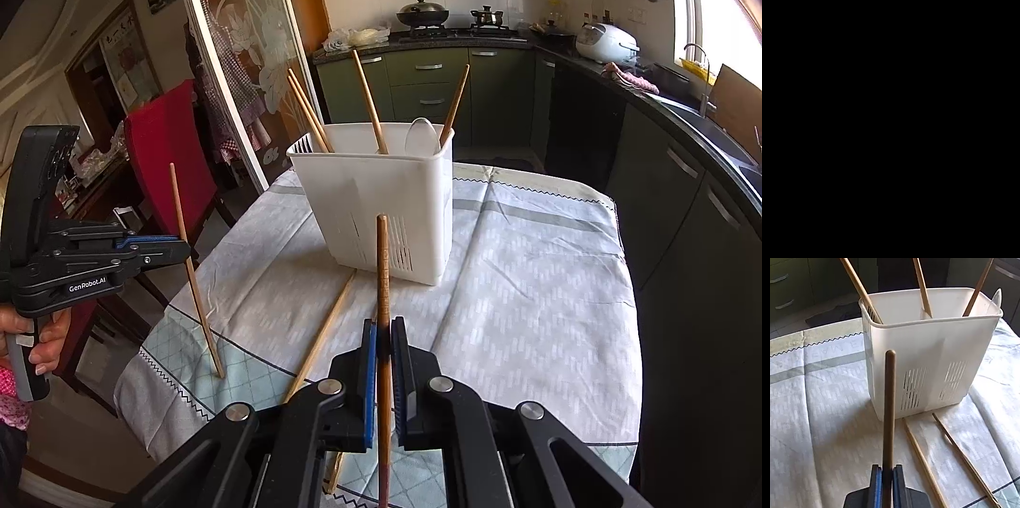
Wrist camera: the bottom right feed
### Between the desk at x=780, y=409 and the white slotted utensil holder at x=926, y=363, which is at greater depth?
That's the desk.

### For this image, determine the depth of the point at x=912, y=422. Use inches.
Roughly 12.4in.

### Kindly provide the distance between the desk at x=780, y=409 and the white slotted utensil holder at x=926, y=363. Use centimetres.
Best guess: 22.3cm.

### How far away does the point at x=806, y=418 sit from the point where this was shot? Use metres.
The depth is 0.313m.

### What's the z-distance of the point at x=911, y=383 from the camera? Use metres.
0.266m, roughly.

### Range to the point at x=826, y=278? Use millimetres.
Somewhere near 1630mm.

